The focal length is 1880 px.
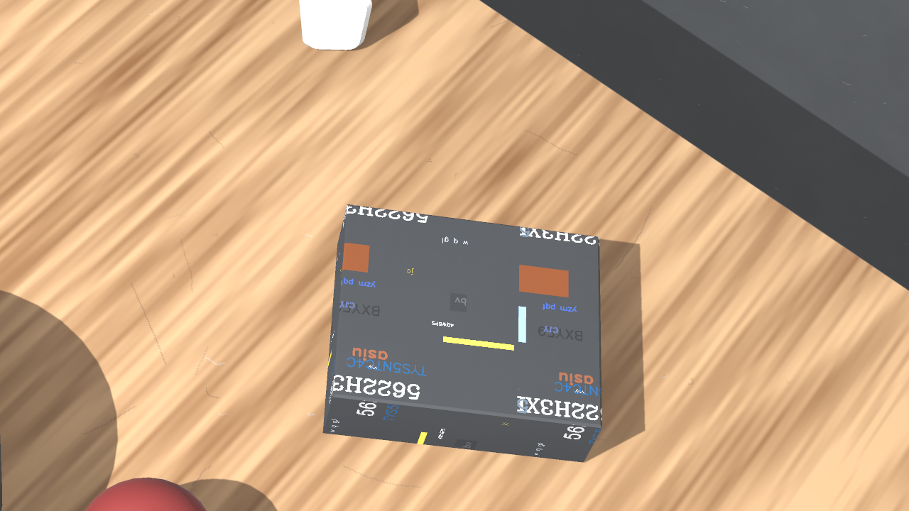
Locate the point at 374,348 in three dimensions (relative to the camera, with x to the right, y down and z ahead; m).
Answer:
(-0.026, 0.030, 0.608)

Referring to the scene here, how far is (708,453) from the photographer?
2.103 feet

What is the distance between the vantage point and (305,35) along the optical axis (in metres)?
0.70

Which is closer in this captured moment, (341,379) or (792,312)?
(341,379)

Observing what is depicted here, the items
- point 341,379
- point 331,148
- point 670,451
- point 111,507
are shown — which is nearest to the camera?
point 111,507

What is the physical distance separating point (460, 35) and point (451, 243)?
117mm

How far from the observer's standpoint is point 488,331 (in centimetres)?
61.9

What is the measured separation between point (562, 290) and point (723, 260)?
8.2 centimetres

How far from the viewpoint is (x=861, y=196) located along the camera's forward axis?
1158 mm

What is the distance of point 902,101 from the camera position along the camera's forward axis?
3.562ft

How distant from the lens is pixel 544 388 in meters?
0.61

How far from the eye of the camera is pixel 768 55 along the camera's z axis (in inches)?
44.33

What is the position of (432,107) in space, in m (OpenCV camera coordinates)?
(-0.008, -0.055, 0.699)

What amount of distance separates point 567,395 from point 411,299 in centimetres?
6.1

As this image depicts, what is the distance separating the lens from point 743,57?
1140 millimetres

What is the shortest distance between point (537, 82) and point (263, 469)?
19.7cm

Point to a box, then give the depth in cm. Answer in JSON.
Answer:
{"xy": [465, 335], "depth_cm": 61.7}

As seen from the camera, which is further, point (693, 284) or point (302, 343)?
point (693, 284)
